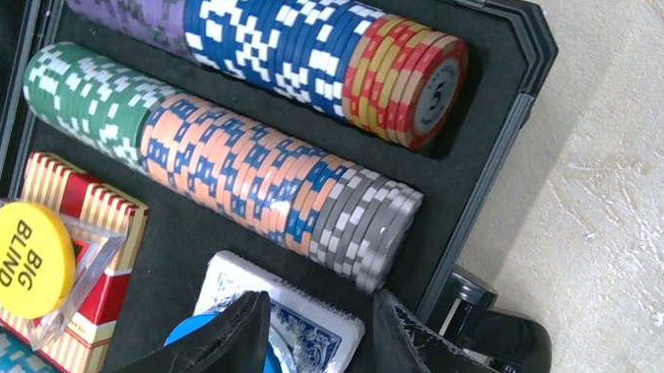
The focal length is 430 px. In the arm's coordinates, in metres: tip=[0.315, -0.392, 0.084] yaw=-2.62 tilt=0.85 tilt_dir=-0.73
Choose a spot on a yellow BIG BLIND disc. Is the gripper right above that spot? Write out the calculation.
Yellow BIG BLIND disc: pixel (27, 249)
Going straight down, the gripper lands at: (332, 293)
Offset right in the image ≈ -0.126 m
Offset up in the image ≈ 0.015 m
Image right, in the arm's axes = (cos(yaw), sin(yaw)) = (cos(-2.62), sin(-2.62)) = (-0.867, -0.498)
Image up, in the arm's axes = (-sin(yaw), cos(yaw)) = (0.498, -0.867)
Move = offset right × image right + offset up × image up = -0.126 × (-0.867, -0.498) + 0.015 × (0.498, -0.867) = (0.117, 0.050) m
Goal = tip + move = (0.315, -0.392) + (0.117, 0.050) = (0.432, -0.342) m
Distance to move = √(0.117² + 0.050²) = 0.127 m
Lined up (within 0.02 m)? 0.127 ≥ 0.02, so no
